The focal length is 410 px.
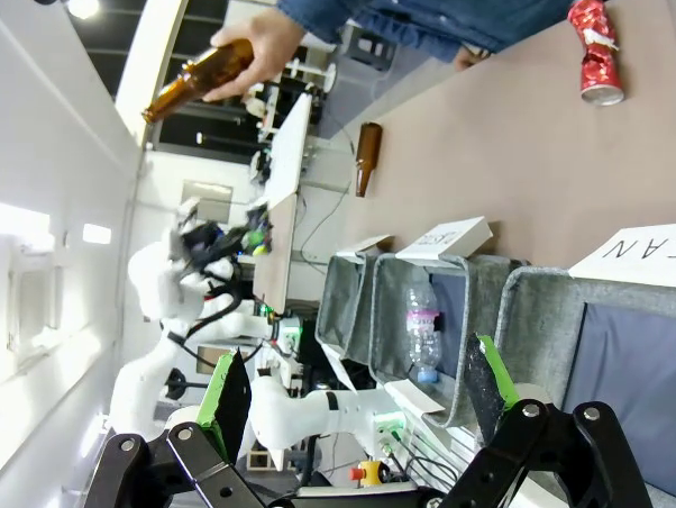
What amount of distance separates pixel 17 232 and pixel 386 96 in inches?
119.69

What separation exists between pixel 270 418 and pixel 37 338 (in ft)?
8.917

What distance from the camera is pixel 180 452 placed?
9.0 cm

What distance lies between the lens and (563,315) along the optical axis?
40.2 cm

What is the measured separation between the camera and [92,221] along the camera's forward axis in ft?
12.196

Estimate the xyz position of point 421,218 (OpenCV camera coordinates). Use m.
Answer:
(0.164, -0.069, 0.790)

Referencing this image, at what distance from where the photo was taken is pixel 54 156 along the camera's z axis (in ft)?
8.365

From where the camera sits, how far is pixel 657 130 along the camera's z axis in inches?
12.38

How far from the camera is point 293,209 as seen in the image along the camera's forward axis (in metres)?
2.102

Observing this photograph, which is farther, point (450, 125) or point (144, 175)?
point (144, 175)

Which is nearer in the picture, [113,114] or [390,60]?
[390,60]

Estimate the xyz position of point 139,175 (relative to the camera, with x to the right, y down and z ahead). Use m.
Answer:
(-2.869, -1.136, 5.406)

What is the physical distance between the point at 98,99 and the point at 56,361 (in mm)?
2416

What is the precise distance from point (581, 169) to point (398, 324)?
43.1 cm

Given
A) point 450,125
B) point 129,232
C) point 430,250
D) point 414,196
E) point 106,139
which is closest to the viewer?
point 430,250

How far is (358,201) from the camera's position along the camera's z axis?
1131mm

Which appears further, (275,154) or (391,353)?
(275,154)

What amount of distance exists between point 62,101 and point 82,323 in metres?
2.253

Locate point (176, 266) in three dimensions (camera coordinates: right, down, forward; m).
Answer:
(-0.350, 0.027, 0.845)

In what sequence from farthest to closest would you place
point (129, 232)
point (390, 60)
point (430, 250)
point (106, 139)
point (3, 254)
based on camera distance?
point (129, 232) > point (106, 139) > point (390, 60) > point (3, 254) > point (430, 250)

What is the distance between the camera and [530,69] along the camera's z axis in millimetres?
508

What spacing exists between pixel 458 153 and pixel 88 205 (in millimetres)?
3888

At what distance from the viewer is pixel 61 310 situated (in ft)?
9.805
